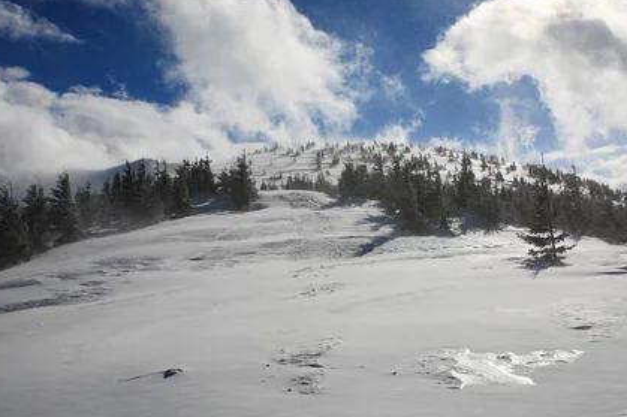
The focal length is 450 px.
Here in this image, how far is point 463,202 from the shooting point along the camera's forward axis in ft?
238

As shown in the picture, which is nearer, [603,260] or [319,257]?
[603,260]

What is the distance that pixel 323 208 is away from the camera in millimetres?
72813

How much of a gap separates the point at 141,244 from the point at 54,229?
2552 centimetres

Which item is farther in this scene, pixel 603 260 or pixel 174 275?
pixel 174 275

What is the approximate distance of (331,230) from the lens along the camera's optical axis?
2149 inches

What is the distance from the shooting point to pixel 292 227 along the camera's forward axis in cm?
5628

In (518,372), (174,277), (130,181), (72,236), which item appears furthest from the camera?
(130,181)

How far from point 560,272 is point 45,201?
68304mm

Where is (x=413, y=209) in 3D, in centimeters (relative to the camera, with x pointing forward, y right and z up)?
(5547, 1279, -17)

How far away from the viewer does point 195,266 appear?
39491 mm

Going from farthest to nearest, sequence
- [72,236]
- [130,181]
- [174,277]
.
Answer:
1. [130,181]
2. [72,236]
3. [174,277]

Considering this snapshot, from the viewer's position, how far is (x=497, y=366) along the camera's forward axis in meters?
10.7

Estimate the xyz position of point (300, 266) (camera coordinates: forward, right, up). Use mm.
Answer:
(36786, -986, -4727)

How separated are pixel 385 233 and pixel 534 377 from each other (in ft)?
137

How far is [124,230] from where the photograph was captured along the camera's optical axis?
7115 centimetres

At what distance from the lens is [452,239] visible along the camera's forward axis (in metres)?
50.0

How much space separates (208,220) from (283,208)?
14.3 meters

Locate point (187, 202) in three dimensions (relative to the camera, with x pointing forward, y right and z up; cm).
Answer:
(7485, -2007, 105)

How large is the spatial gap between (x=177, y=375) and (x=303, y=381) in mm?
3350

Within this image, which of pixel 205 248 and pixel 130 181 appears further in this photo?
pixel 130 181

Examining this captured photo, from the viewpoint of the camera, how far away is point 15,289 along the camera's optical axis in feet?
110

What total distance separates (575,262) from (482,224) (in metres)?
34.6
